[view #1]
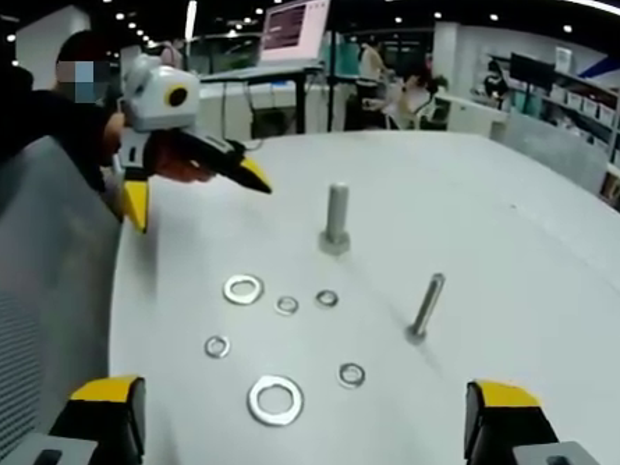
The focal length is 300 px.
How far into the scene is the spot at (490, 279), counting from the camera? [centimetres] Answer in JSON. {"value_cm": 26.7}
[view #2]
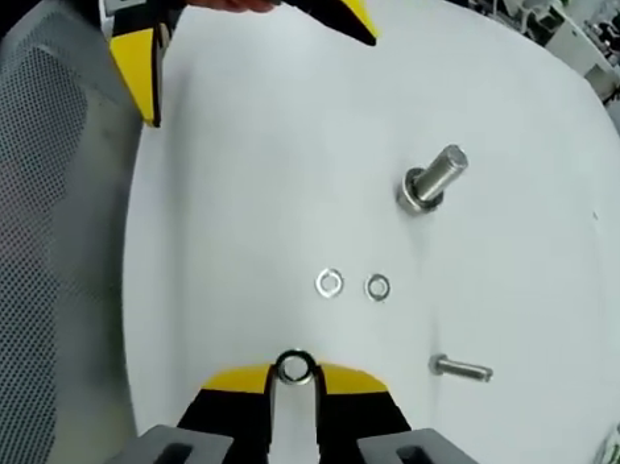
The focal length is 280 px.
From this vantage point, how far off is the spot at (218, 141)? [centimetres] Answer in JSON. {"value_cm": 21.1}
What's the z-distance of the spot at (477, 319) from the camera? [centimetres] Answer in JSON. {"value_cm": 19.0}
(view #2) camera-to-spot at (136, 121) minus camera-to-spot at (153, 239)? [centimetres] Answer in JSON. {"value_cm": 4.4}
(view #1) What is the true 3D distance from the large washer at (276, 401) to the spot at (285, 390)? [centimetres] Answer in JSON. {"value_cm": 1.0}
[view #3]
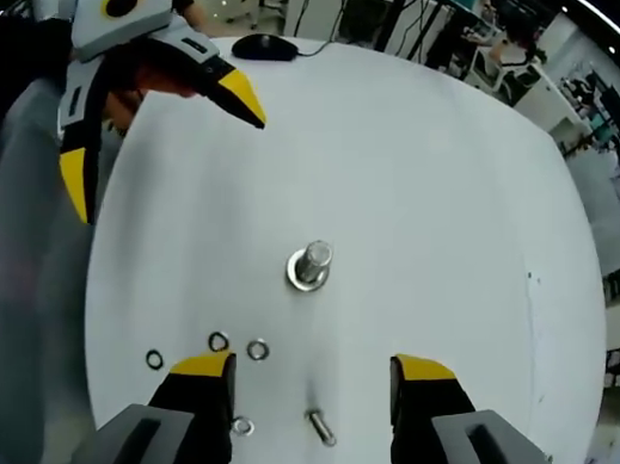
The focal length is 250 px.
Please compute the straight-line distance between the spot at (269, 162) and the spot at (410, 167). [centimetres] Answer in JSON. {"value_cm": 17.4}
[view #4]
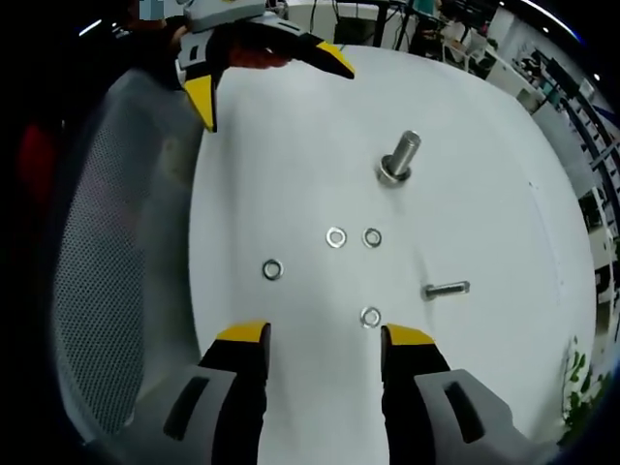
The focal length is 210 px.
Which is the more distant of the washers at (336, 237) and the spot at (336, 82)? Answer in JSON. {"value": "spot at (336, 82)"}
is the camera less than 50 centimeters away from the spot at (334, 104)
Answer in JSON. {"value": true}
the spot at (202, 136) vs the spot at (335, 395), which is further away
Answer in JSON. {"value": "spot at (202, 136)"}
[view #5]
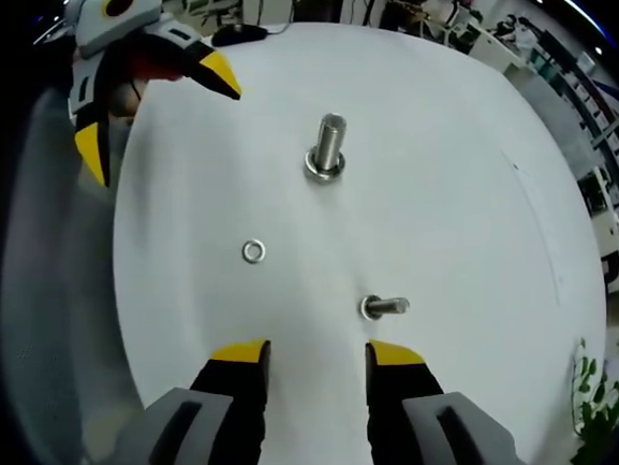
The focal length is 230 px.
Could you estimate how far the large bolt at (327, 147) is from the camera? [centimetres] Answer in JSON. {"value_cm": 16.7}
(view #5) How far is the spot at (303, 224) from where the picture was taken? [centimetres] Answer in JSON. {"value_cm": 19.0}
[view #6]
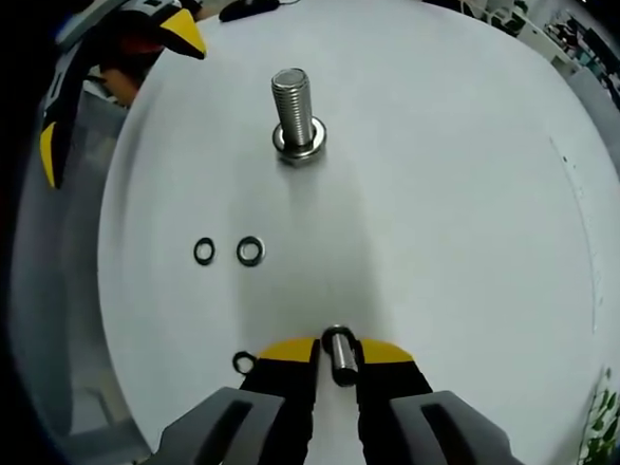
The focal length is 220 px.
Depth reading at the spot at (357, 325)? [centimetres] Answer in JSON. {"value_cm": 12.3}
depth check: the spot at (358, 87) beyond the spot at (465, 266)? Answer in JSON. {"value": true}
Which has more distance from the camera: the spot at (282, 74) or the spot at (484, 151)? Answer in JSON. {"value": "spot at (484, 151)"}
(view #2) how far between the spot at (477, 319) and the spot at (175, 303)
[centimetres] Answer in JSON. {"value_cm": 22.9}
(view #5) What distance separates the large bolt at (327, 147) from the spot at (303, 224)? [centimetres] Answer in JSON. {"value_cm": 6.6}
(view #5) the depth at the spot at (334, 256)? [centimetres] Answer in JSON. {"value_cm": 18.3}
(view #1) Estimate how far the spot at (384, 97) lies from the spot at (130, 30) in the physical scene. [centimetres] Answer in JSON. {"value_cm": 440.4}
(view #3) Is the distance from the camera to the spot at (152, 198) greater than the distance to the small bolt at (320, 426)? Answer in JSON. {"value": true}
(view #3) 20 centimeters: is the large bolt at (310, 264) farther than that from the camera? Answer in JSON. {"value": false}
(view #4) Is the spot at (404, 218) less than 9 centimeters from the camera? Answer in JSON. {"value": false}
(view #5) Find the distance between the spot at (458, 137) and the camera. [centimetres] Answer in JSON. {"value_cm": 25.7}
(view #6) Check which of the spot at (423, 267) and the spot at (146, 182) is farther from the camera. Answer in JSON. {"value": "spot at (146, 182)"}
